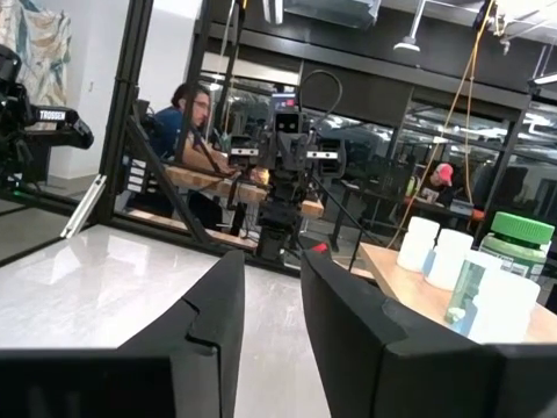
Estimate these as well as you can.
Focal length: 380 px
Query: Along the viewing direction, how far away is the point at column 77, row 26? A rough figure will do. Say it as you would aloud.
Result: three hundred thirty-four centimetres
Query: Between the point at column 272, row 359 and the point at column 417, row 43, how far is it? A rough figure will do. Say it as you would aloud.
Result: four hundred seventy-one centimetres
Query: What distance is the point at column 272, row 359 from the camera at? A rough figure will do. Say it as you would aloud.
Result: forty-six centimetres
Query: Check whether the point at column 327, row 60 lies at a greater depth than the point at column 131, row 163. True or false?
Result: true
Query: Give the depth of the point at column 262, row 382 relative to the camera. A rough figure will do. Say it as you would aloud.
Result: forty-one centimetres
